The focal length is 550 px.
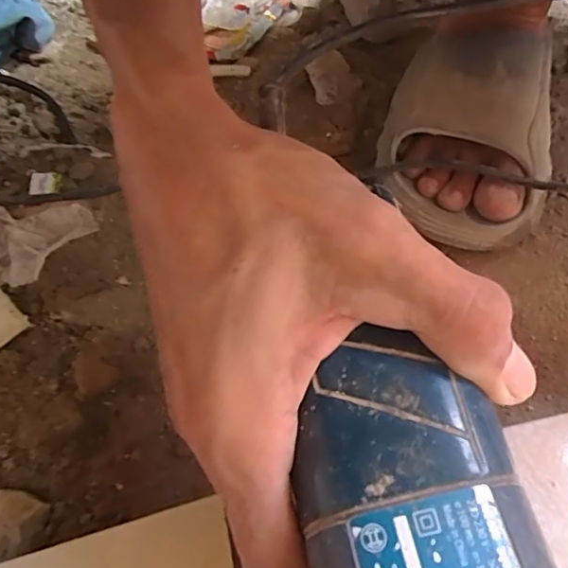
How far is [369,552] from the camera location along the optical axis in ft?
0.43

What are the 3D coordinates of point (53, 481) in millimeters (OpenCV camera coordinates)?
(-123, 105, 296)

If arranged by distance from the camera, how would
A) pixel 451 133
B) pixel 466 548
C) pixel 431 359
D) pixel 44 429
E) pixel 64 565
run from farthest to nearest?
pixel 451 133 > pixel 44 429 > pixel 64 565 > pixel 431 359 > pixel 466 548

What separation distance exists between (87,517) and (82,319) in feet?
0.40

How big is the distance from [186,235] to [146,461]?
7.77 inches

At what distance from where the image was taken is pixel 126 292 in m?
0.37

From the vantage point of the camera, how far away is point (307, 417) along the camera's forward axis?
15.1 centimetres

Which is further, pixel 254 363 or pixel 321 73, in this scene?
pixel 321 73

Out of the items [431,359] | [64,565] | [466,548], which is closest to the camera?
[466,548]

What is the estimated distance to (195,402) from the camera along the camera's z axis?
0.15 m

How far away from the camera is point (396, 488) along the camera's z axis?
5.33 inches

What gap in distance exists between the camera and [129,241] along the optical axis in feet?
1.34

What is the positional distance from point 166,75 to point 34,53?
0.43 metres

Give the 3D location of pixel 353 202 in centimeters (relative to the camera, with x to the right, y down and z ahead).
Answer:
(1.9, -2.2, 14.7)

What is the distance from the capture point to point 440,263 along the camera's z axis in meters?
0.14

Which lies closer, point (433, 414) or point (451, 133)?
point (433, 414)

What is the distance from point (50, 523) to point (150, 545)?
10.3cm

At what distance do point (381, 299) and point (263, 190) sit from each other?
0.04 metres

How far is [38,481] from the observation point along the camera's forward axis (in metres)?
0.30

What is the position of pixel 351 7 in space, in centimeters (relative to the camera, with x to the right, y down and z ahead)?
(6.7, -27.2, 54.0)

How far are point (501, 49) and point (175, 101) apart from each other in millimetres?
316

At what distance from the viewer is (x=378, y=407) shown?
0.15m

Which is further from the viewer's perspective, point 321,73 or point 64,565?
point 321,73
